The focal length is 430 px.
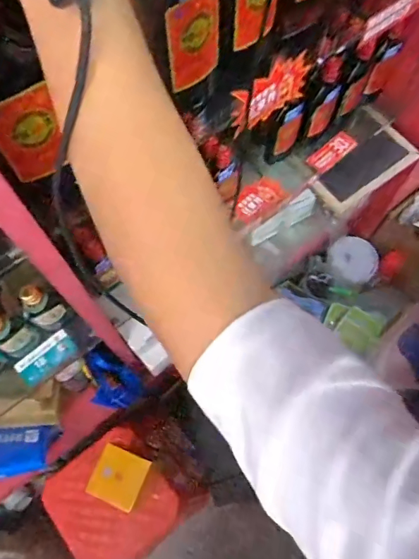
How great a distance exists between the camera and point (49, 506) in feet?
3.334

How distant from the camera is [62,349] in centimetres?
79.7

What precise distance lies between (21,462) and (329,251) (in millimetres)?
1062

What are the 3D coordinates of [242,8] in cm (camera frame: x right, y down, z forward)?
(3.7, -30.6, 48.6)

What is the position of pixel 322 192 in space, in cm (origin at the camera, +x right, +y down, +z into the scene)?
(25.4, -19.5, 96.5)

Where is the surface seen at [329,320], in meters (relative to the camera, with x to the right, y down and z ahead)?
(0.341, 0.117, 1.220)

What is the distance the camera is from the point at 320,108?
2.859ft

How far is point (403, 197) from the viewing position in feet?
4.492

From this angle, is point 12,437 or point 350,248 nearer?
point 12,437

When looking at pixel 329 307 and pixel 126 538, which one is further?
pixel 329 307

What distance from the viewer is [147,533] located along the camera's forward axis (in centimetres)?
103.0

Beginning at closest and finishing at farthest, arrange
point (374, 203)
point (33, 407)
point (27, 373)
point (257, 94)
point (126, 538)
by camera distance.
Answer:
point (257, 94)
point (27, 373)
point (33, 407)
point (126, 538)
point (374, 203)

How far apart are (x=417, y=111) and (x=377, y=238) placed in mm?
470

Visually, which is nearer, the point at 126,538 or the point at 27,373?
the point at 27,373

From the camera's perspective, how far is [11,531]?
1264 mm

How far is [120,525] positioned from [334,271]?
3.128 ft

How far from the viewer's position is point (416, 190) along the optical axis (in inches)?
53.50

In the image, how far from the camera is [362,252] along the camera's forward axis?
1.430 m

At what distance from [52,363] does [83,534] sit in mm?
482

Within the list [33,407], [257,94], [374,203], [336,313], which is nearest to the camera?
[257,94]

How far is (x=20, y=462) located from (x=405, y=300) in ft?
3.956

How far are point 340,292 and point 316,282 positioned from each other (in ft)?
0.284

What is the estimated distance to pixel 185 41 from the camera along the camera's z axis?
18.01 inches
